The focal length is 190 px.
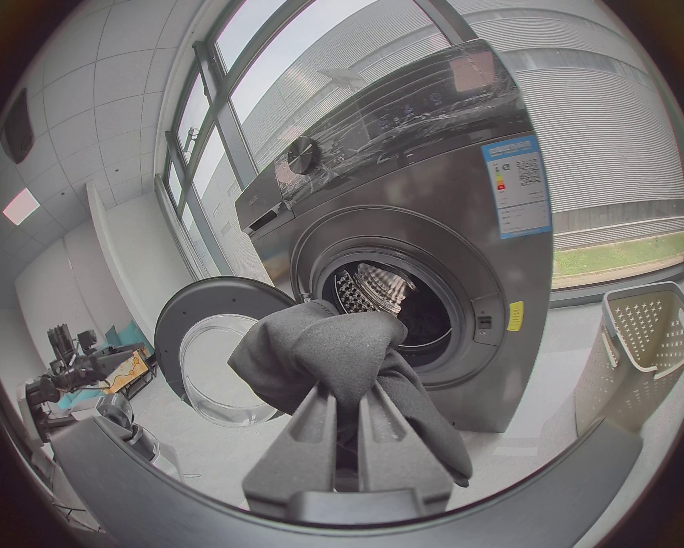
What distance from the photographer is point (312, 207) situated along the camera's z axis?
30.6 centimetres

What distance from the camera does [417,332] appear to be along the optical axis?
48.6 cm

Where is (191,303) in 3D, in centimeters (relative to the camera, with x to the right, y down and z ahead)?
(-34.8, 6.7, 35.3)

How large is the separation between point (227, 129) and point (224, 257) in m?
1.694

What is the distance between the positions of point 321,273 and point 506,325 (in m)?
0.351

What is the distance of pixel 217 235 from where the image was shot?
2107mm

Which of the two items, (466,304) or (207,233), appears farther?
(207,233)

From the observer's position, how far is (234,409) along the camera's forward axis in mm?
416

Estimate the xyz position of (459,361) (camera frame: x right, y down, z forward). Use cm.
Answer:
(22.9, 17.2, 30.6)

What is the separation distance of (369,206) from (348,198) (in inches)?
1.35

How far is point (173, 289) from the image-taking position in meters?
2.578

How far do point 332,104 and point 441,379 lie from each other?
1.208m

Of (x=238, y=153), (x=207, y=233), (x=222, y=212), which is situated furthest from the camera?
(x=207, y=233)

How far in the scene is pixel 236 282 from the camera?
393mm

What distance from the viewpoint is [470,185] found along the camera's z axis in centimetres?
17.5

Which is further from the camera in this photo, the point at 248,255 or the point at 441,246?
the point at 248,255

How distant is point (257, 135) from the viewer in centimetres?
108.7

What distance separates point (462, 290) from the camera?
24.8 centimetres

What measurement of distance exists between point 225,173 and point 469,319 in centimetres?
200.3

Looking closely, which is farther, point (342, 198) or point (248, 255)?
point (248, 255)

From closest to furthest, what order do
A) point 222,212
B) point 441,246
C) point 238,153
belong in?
1. point 441,246
2. point 238,153
3. point 222,212

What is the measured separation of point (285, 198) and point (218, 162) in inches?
70.69

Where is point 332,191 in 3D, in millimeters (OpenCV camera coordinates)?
(-16, -127, 271)
